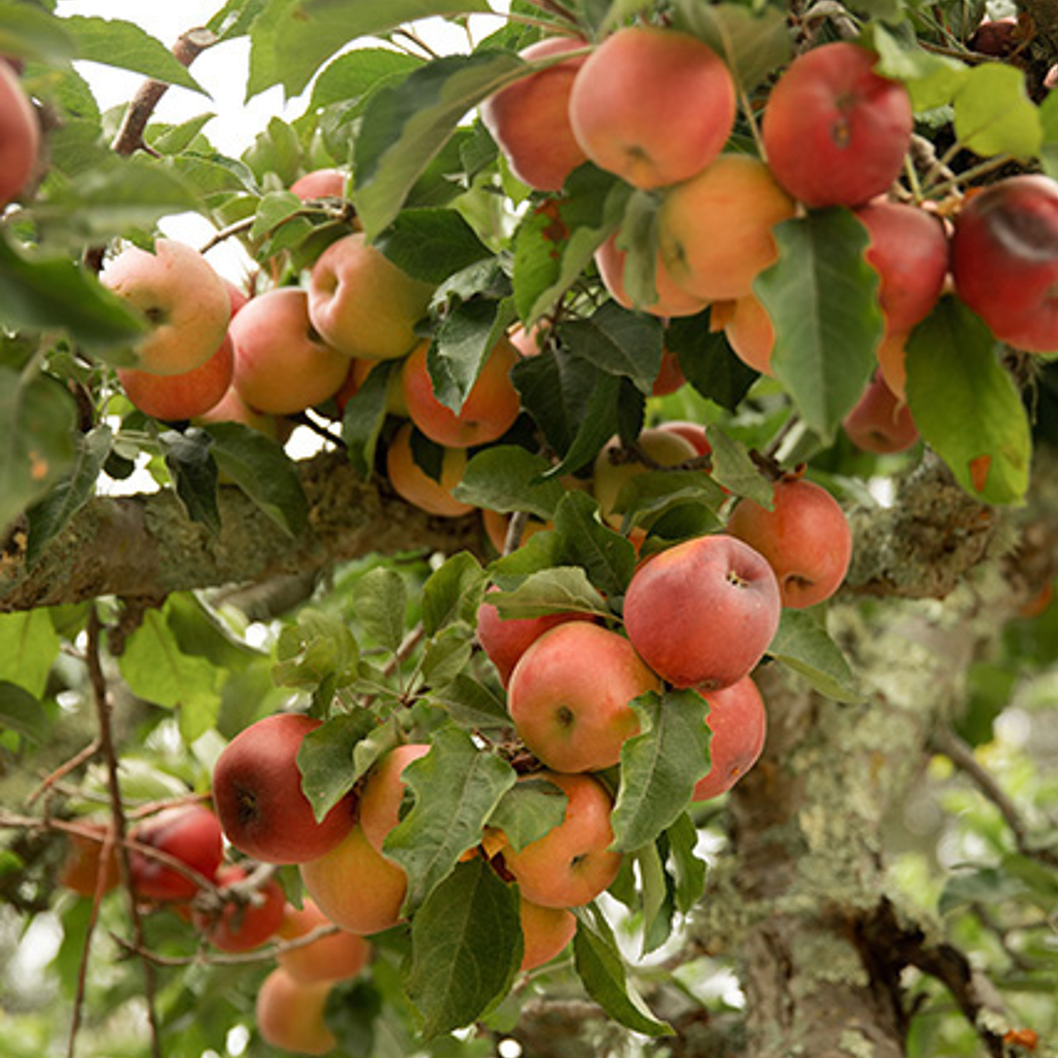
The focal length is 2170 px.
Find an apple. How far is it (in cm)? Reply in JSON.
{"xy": [651, 105], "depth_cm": 88.9}
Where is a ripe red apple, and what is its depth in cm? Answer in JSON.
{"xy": [1039, 262], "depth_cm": 90.7}
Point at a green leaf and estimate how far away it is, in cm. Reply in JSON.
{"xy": [823, 314], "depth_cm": 89.5}
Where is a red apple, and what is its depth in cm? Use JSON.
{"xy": [835, 127], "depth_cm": 89.7}
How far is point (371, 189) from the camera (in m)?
0.995
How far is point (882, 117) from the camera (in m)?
0.898
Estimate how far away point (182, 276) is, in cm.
118.5
